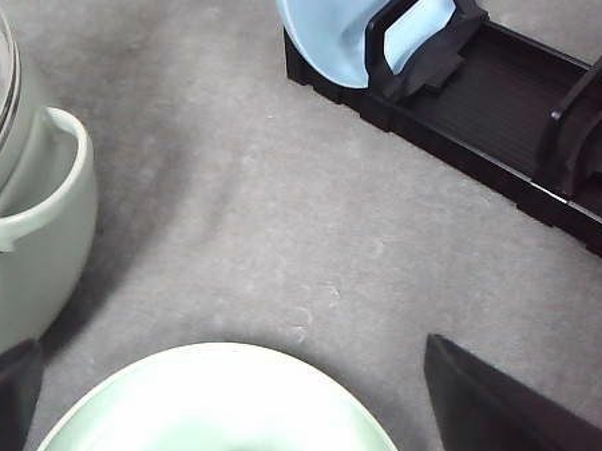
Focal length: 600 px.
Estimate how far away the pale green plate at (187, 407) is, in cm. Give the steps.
Real span: about 17.0 cm
Edges: (44, 439), (388, 439)
Span in the image = 388 - 44 = 344 px
Distance from the camera = focal length * real span / span in the image = 600 * 17.0 / 344 = 29.7 cm
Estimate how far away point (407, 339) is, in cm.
34.0
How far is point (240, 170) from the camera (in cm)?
41.9
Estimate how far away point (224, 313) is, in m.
0.363
